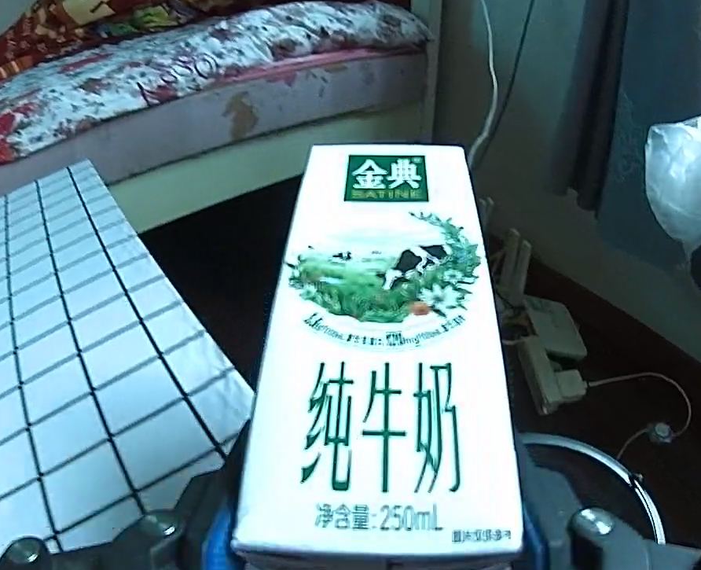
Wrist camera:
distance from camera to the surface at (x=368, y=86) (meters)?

I'd say 0.867 m.

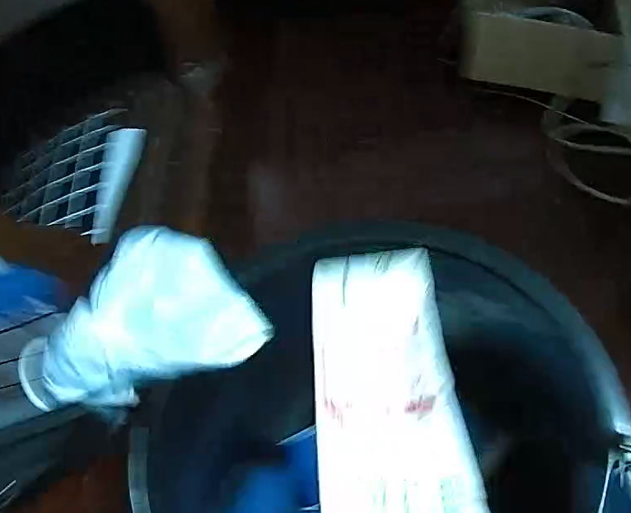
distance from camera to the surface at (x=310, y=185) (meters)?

I'd say 0.632 m.

